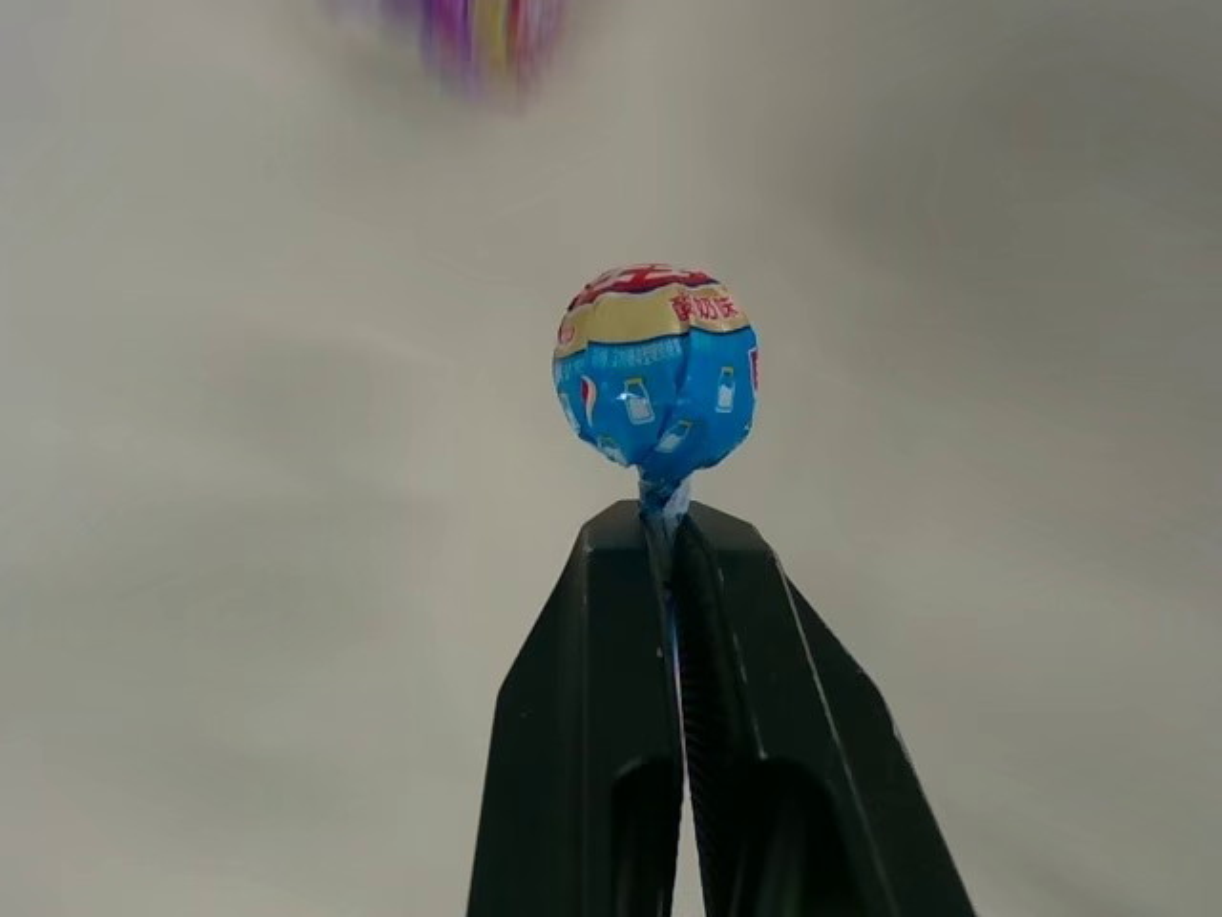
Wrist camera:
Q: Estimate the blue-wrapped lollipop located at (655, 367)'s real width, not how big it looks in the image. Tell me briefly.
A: The blue-wrapped lollipop located at (655, 367): about 1.0 inches.
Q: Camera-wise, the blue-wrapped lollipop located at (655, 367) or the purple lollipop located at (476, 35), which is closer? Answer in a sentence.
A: The blue-wrapped lollipop is nearer the lens.
